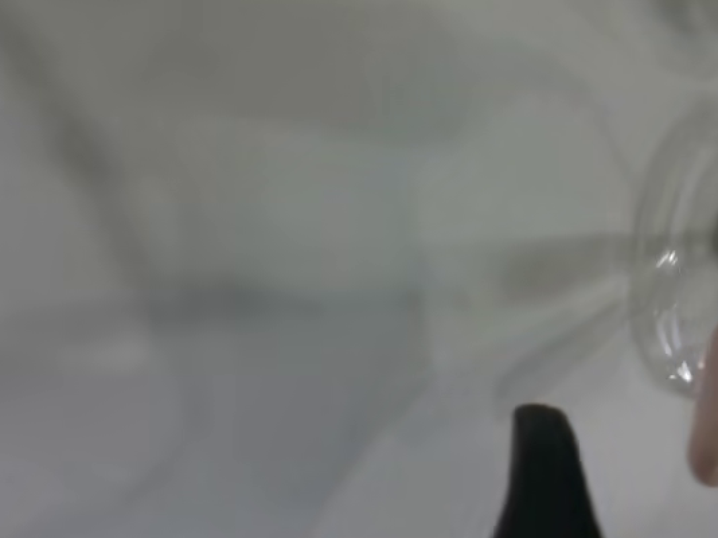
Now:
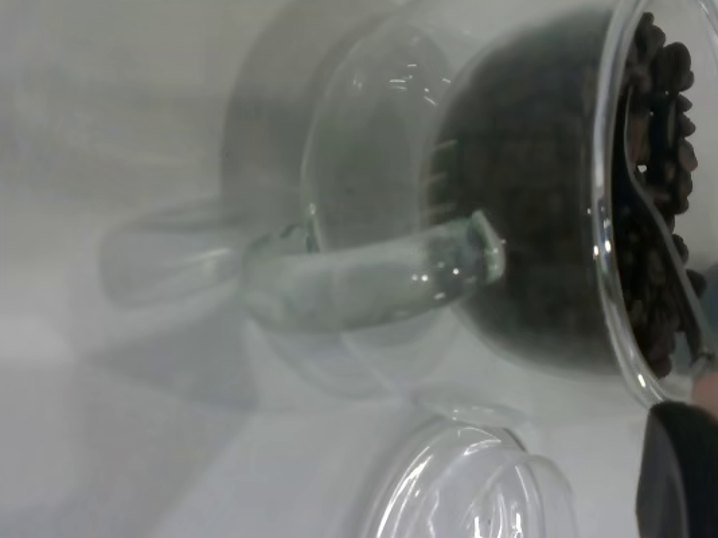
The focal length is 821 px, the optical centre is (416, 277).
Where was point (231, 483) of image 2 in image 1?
[580, 106]
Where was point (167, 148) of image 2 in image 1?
out of view
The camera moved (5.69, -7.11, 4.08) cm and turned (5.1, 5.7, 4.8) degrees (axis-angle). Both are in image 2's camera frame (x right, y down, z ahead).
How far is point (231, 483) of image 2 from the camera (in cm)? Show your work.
Same point in image 1: (580, 106)
Lens distortion: small
Corrected for the turn = (580, 106) rotated by (-5.1, -5.7, -4.8) degrees = (483, 174)
Shift in y = 174 − 483 = -309 px
Pixels from centre = 174 − 277 = -103 px
Depth = (focal length × move down − pixels from centre × move ahead) ÷ shift = (821 × (-7.11) − (-103) × 4.08) ÷ (-309) = (-5837.31 − (-420.24)) ÷ (-309) = -5417.07 ÷ (-309) = 17.5 cm
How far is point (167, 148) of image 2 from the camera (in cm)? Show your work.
Same point in image 1: out of view, so can't triangulate
Estimated depth ≈ 16.3 cm
